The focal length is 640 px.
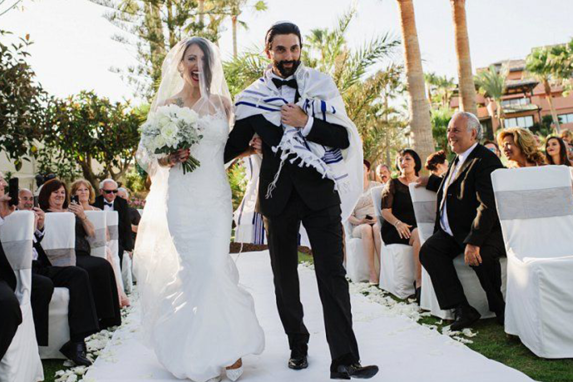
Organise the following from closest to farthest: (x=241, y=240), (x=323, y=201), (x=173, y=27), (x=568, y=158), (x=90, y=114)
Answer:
(x=323, y=201), (x=241, y=240), (x=568, y=158), (x=90, y=114), (x=173, y=27)

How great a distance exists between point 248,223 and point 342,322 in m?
1.18

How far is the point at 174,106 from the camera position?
433cm

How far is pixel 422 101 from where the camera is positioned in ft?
39.1

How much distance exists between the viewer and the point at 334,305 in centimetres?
384

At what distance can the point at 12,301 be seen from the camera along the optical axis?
3.76m

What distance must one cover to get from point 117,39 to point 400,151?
46.9 ft

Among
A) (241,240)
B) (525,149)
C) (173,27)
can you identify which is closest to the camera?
(241,240)

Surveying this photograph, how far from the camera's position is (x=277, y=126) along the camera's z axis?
4129mm

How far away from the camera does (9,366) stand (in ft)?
12.6

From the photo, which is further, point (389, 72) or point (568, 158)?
point (389, 72)

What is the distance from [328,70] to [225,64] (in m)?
2.26

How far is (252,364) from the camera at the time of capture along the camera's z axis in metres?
4.41

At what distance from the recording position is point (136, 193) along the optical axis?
23109 millimetres

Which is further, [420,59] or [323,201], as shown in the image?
[420,59]

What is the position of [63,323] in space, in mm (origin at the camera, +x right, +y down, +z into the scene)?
(-1722, 1022, 4953)

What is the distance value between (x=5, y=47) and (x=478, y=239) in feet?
22.7

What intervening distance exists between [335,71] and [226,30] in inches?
307

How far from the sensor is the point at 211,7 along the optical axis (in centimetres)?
2173

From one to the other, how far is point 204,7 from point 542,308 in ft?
67.2

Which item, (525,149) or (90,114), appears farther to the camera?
(90,114)

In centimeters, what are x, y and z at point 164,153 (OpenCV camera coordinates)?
(-80, -25, 424)

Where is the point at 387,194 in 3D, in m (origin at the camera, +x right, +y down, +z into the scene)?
(1.17, 0.04, 7.45)
